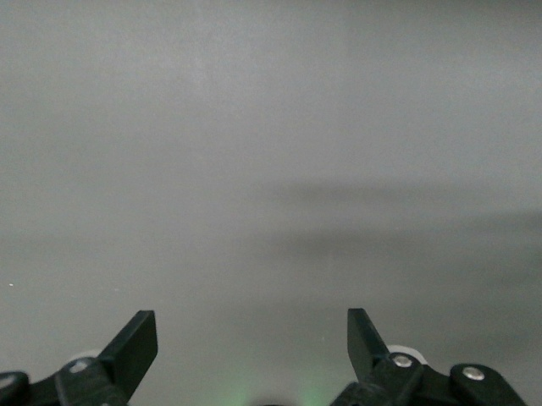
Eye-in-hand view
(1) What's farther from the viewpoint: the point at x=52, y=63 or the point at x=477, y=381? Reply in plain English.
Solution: That's the point at x=52, y=63.
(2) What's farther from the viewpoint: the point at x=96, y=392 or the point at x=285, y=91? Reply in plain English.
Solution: That's the point at x=285, y=91.
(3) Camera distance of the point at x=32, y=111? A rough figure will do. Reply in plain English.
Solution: I'd estimate 50 cm.
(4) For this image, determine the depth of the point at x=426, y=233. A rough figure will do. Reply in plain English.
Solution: Maybe 55 cm.
